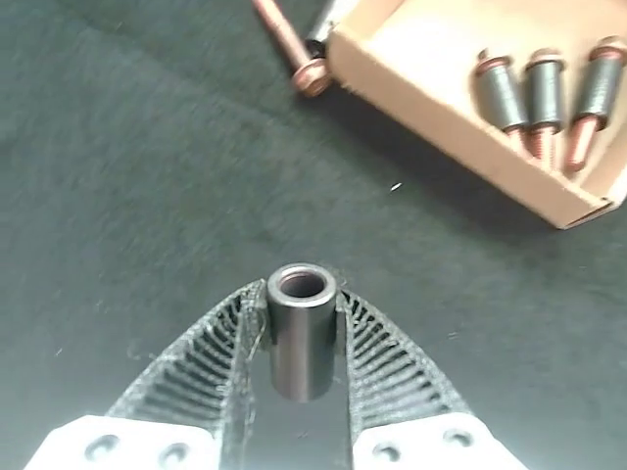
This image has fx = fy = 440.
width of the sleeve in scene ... 2 centimeters
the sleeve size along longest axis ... 4 centimeters
